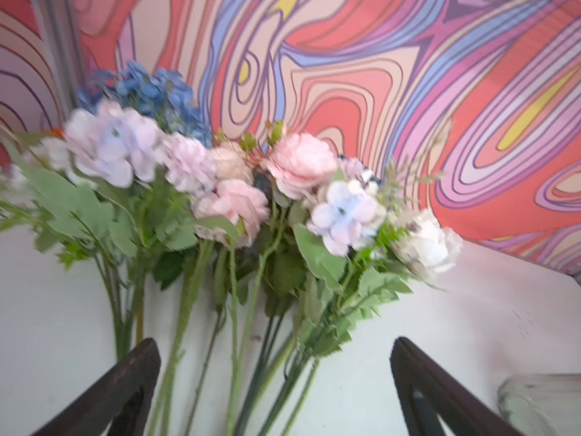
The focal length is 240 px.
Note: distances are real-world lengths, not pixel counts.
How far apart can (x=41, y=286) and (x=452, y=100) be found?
0.61m

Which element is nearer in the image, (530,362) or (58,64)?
(58,64)

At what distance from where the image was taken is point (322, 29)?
36.0cm

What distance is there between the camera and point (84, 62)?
1.235ft

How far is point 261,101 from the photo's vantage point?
0.42 metres

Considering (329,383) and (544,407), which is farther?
(544,407)

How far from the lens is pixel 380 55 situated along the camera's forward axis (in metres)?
0.38

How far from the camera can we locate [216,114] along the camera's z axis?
1.438 ft

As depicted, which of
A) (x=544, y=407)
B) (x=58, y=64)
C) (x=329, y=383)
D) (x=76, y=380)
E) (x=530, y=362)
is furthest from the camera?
(x=530, y=362)

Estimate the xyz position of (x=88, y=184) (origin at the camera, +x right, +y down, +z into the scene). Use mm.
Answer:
(-148, -23, 168)

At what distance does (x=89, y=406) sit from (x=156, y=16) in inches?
17.92

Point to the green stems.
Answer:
(234, 317)

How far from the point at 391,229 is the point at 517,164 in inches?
19.30

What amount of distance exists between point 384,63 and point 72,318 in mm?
503

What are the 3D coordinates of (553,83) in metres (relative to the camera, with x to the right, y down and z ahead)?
(0.410, -0.198, 0.406)

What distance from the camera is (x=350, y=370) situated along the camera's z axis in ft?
0.96

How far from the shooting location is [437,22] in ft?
1.17

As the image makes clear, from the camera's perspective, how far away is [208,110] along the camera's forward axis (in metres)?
0.43
